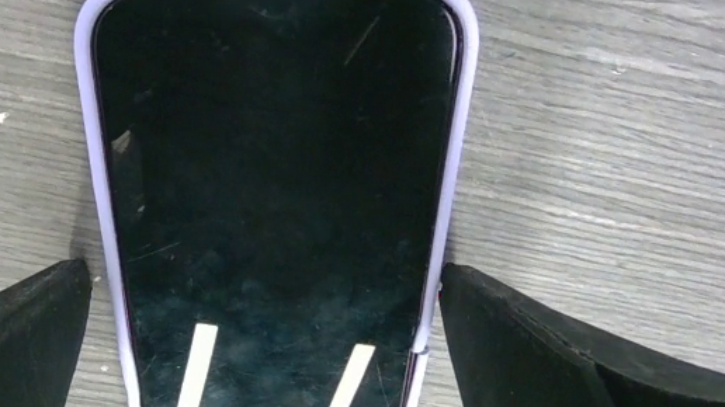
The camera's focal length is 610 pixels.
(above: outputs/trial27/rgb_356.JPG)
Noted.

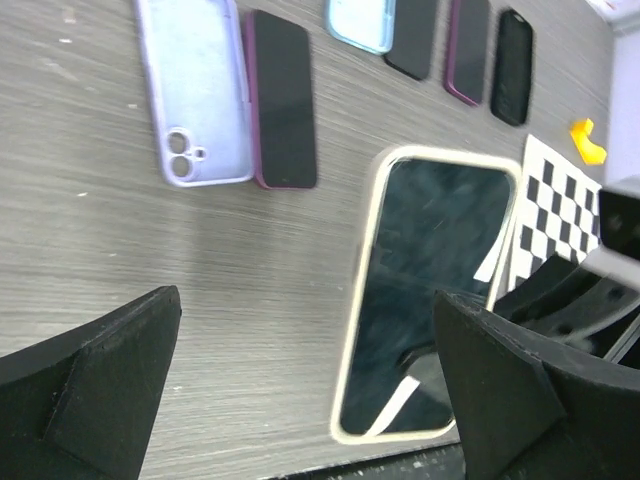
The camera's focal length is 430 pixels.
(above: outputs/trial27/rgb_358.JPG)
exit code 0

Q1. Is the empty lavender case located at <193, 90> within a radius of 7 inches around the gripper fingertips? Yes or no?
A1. No.

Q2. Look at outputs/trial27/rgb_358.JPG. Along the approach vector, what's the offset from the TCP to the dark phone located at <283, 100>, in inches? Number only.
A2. 10

